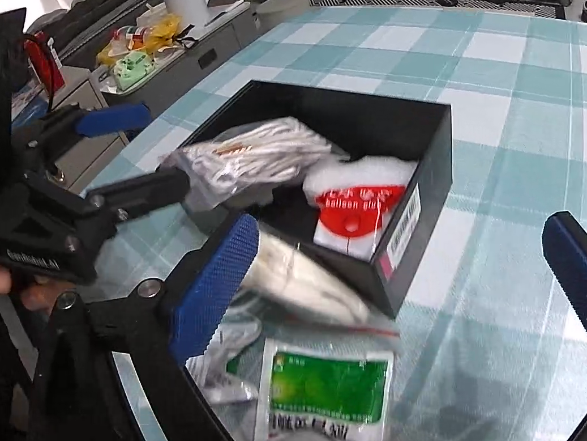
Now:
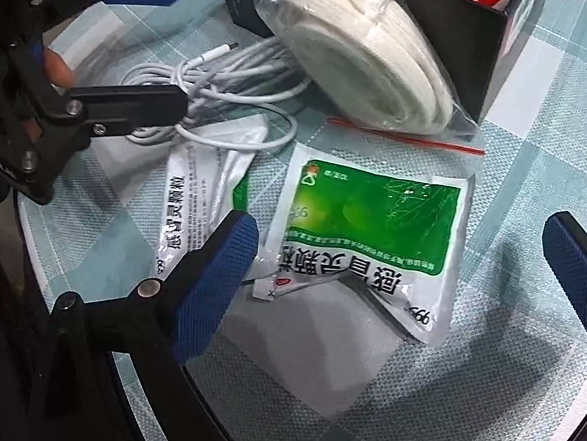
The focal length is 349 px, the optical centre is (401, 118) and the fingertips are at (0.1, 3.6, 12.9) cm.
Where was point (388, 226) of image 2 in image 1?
[338, 394]
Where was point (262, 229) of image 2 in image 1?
[253, 401]
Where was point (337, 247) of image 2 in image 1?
[303, 412]
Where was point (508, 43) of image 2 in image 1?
[394, 262]
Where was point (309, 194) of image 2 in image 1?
[280, 376]
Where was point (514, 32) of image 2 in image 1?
[398, 250]
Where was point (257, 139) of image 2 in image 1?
[237, 340]
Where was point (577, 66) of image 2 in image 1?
[488, 225]
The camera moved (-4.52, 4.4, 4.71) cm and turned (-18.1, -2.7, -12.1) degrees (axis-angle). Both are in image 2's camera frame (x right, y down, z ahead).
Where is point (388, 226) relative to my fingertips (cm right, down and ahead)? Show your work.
In image 1: (338, 394)
Lens distortion: too large to triangulate
Estimated depth ≈ 12.6 cm
Right of the camera = (x - centre x) × depth / focal length = (388 - 401) × 12.6 / 349 = -0.5 cm
Down from the camera = (y - centre y) × depth / focal length = (226 - 118) × 12.6 / 349 = 3.9 cm
Offset = (right, down, depth) - fingertips = (-0.5, 3.9, 12.6) - (0.1, 3.6, 12.9) = (-0.6, 0.3, -0.3) cm
Would the fingertips close on that exact spot? yes
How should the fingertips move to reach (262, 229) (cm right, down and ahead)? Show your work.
In image 1: (253, 401)
Lens distortion: too large to triangulate
Estimated depth ≈ 13.5 cm
Right of the camera ≈ -5.9 cm
Down from the camera ≈ 4.8 cm
Offset = (right, down, depth) - fingertips = (-5.9, 4.8, 13.5) - (0.1, 3.6, 12.9) = (-6.0, 1.2, 0.6) cm
Would the fingertips close on that exact spot? no
